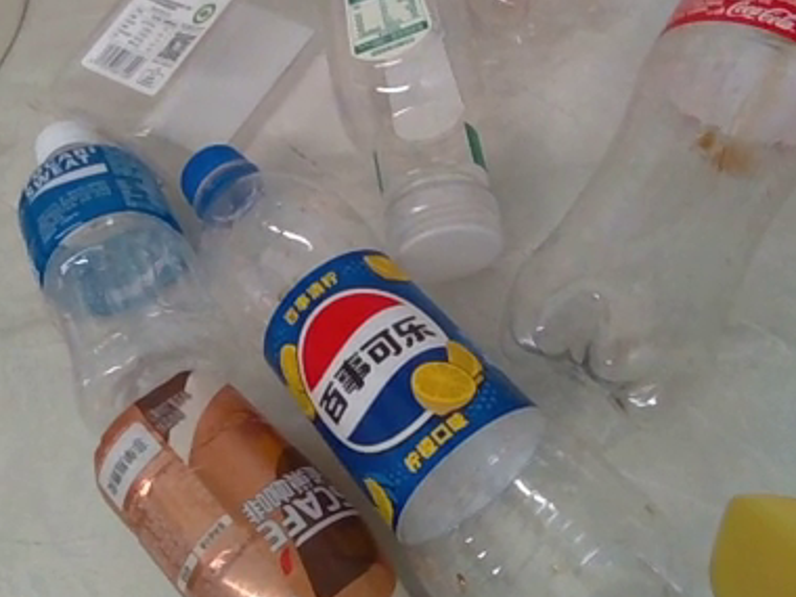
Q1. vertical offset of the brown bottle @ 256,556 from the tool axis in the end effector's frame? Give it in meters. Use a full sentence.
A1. The TCP, moving up or down in the gripper's own frame to center on the brown bottle @ 256,556, needs to go 0.117 m down.

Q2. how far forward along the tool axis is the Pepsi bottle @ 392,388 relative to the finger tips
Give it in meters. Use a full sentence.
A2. The forward offset of the Pepsi bottle @ 392,388 from the gripper's fingertips along the tool axis is 0.127 m.

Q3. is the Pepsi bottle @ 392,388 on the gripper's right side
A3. Yes

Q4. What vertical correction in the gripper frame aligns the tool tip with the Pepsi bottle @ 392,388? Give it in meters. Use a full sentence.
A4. In gripper coordinates, the vertical correction needed to align with the Pepsi bottle @ 392,388 is 0.074 m down.

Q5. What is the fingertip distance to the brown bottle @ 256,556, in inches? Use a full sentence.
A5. The brown bottle @ 256,556 lies roughly 6.2 in from the fingertips.

